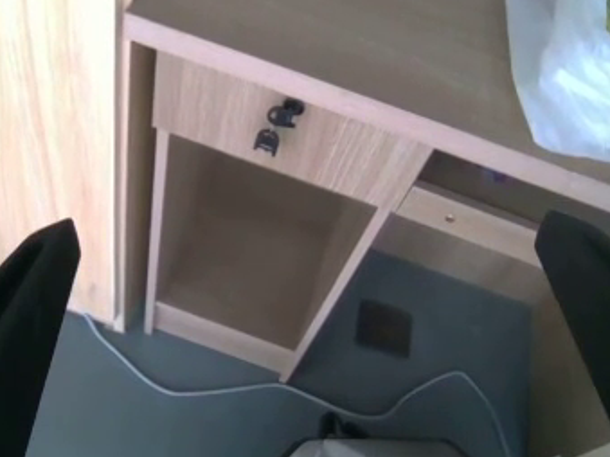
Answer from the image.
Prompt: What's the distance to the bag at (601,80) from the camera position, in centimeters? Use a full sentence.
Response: The bag at (601,80) has a depth from the camera of 49.2 centimeters.

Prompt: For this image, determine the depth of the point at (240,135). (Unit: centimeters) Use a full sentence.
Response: The distance between the lens and the point at (240,135) is 59.5 centimeters.

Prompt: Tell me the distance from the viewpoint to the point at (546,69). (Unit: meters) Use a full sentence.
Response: The estimated depth of the point at (546,69) from the camera is 0.520 meters.

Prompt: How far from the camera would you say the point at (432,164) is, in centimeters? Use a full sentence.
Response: The camera is separated from the point at (432,164) by 62.5 centimeters.

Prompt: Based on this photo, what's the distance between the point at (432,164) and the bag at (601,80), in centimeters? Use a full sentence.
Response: The distance from the point at (432,164) to the bag at (601,80) is 17.5 centimeters.

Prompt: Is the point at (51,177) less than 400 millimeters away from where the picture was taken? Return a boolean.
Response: False

